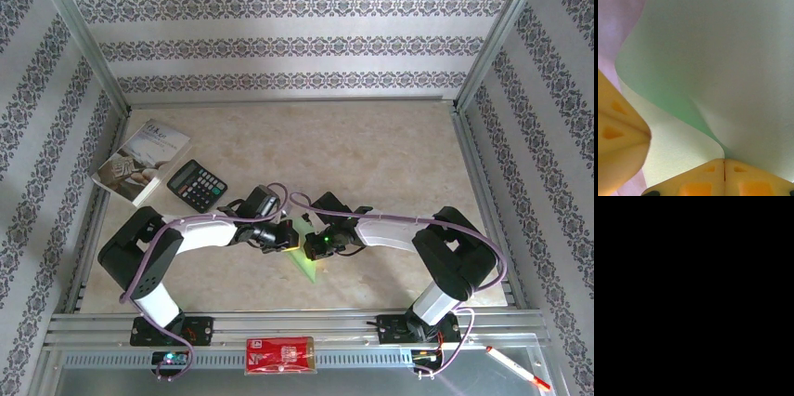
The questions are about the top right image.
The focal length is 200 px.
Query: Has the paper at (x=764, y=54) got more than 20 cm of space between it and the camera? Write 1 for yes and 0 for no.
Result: 0
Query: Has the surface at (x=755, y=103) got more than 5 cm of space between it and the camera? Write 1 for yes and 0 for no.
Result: 1
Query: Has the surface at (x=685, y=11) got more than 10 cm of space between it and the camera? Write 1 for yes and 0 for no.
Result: 0
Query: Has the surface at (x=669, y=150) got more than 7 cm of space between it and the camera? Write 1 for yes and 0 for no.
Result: 1
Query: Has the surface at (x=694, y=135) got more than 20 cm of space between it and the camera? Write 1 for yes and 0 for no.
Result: 0
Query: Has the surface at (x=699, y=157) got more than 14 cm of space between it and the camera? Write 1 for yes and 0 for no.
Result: 0
